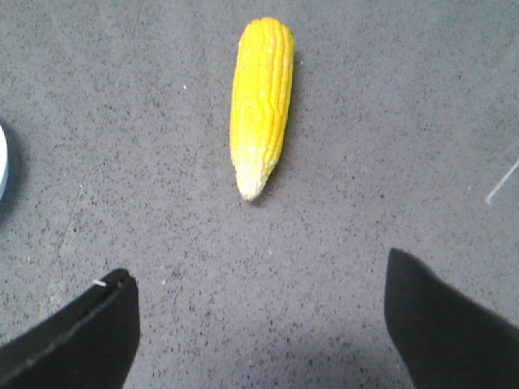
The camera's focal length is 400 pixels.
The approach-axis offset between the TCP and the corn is twenty-three centimetres.
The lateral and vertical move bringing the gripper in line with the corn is zero centimetres left and three centimetres up.
